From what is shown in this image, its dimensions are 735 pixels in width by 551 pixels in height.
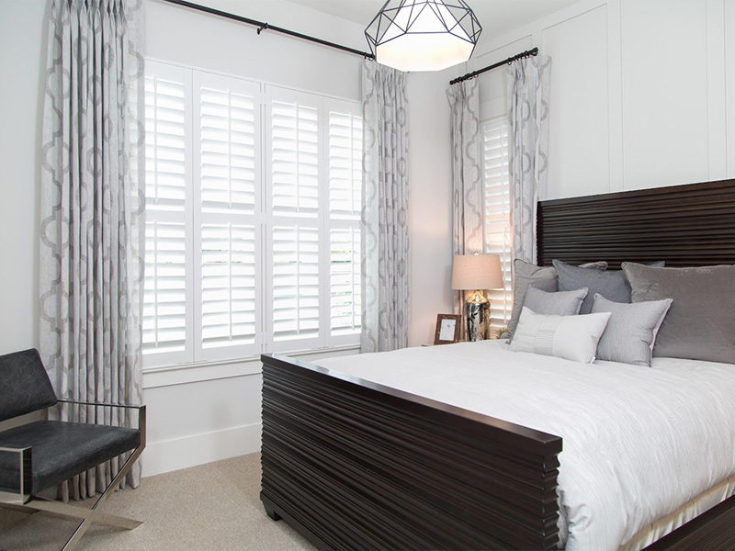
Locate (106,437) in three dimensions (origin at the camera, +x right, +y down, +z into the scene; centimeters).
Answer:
(-112, 70, 234)

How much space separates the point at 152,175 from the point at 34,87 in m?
0.68

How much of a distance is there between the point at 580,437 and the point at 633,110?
8.27 ft

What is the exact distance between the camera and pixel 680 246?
297 centimetres

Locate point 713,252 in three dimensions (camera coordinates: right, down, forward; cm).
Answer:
(185, -13, 282)

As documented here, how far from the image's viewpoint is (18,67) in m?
2.72

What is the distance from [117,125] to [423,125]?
2.31 meters

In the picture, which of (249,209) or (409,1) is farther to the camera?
(249,209)

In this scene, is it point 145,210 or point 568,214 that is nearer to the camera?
point 145,210

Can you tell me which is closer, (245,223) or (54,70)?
(54,70)

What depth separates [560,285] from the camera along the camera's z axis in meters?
3.09

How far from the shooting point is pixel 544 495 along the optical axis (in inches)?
49.6

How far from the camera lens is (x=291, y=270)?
3.60m

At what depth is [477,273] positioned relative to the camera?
3.88 metres

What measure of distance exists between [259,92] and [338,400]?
2.27m

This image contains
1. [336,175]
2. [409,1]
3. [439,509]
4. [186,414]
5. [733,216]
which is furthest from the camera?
[336,175]

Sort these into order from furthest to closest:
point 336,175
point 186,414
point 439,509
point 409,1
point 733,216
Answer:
point 336,175 > point 186,414 > point 733,216 > point 409,1 > point 439,509

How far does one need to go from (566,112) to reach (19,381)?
3.54 meters

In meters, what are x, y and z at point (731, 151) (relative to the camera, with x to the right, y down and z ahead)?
(1.95, -0.67, 2.82)

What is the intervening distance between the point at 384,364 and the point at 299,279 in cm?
134

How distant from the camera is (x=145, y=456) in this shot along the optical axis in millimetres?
3057

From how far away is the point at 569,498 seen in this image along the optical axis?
4.47 ft

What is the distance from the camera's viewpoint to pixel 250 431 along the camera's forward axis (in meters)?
3.48
